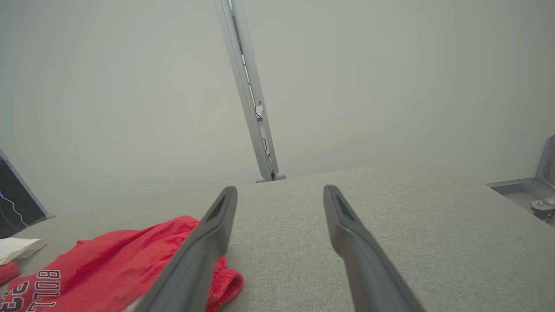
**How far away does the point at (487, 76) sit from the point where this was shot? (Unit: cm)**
60.8

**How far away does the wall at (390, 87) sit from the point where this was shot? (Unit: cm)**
64.1

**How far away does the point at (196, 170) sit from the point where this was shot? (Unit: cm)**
77.1

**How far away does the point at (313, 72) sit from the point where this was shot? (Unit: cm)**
63.8

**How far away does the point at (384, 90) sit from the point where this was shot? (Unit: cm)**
64.5

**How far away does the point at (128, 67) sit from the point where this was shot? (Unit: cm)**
63.3

